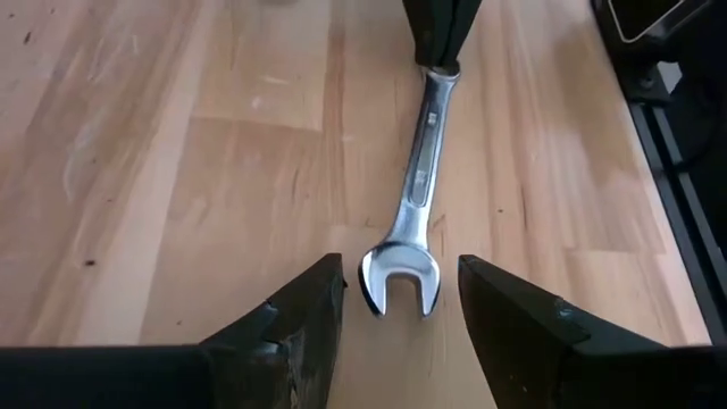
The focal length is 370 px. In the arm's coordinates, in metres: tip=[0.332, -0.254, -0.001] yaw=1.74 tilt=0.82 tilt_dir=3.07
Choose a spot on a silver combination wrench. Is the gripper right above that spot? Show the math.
Silver combination wrench: at (417, 193)
Where the gripper would land: (400, 273)
Gap right in the picture ≈ 0.007 m
Gap up in the picture ≈ 0.028 m
Picture right, in the arm's axes = (cos(yaw), sin(yaw)) = (cos(1.74), sin(1.74)) = (-0.168, 0.986)
Picture up, in the arm's axes = (-sin(yaw), cos(yaw)) = (-0.986, -0.168)
Move = gap right * picture right + gap up * picture up = 0.007 * (-0.168, 0.986) + 0.028 * (-0.986, -0.168) = (-0.029, 0.002) m
Target = tip + move = (0.332, -0.254) + (-0.029, 0.002) = (0.303, -0.252) m
Distance to move = sqrt((-0.029)^2 + 0.002^2) = 0.029 m
Lined up (within 0.02 m)? 0.029 >= 0.02, so no
